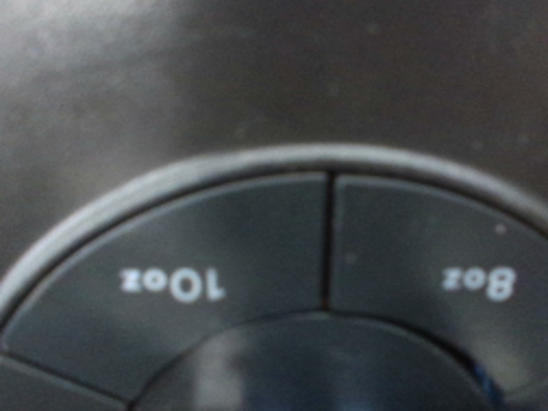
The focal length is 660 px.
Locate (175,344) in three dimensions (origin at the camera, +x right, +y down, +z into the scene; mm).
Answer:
(-9, 12, 59)

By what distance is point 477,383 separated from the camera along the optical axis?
62mm

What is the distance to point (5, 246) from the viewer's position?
5.5 centimetres

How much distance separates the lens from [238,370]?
6.1 cm

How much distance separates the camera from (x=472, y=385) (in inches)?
2.45

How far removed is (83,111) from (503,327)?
1.58 inches

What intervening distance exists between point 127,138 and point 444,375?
36 mm

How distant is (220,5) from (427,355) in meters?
0.035

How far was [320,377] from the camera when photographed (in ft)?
0.202

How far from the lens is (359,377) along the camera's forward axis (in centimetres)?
6.2

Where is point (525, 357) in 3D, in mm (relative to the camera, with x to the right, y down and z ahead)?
(23, 14, 61)

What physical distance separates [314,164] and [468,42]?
15 millimetres

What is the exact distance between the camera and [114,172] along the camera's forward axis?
53mm

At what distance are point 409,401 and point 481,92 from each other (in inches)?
1.18

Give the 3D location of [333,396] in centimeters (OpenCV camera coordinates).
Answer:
(0.6, 1.8, 6.3)

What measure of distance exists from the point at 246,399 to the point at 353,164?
0.025 metres

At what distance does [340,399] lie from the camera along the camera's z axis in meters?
0.063

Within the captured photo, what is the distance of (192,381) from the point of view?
0.061 m
